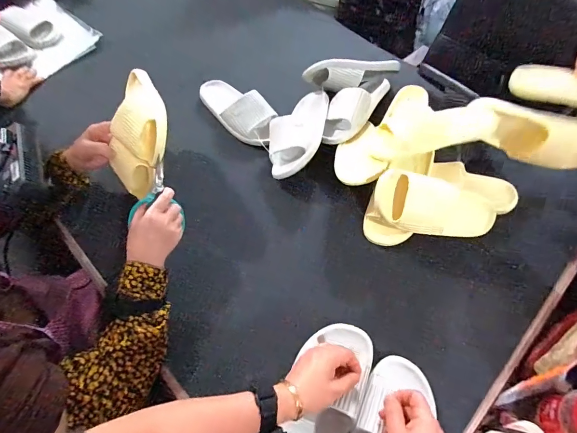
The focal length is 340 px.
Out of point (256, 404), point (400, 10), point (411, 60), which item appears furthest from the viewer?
point (400, 10)

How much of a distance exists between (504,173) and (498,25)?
594 millimetres

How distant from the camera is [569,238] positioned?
69.8cm

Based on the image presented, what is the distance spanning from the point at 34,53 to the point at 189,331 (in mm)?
951

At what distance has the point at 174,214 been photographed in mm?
605

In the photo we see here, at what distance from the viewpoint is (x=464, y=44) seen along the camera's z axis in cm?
115.3

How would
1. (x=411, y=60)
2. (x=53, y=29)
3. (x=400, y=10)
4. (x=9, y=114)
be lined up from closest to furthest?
(x=9, y=114) → (x=53, y=29) → (x=411, y=60) → (x=400, y=10)

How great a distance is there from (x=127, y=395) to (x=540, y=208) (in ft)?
2.798

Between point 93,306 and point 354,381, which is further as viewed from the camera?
point 93,306

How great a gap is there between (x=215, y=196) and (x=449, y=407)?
0.595 metres

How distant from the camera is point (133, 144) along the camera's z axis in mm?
633

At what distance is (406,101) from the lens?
0.815 m

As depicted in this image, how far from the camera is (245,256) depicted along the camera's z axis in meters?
0.681

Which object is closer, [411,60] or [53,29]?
[53,29]

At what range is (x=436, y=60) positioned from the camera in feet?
3.981

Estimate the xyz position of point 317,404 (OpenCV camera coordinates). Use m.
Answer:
(0.037, 0.242, 0.444)

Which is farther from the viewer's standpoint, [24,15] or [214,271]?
[24,15]

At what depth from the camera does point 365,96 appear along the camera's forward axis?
2.574ft

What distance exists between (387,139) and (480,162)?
0.943 ft

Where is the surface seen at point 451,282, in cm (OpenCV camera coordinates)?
(32.8, 13.3, 69.4)

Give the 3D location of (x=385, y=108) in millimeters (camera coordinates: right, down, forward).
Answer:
(231, -259, 823)

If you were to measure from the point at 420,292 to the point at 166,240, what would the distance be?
497 mm

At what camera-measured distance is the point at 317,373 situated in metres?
0.457
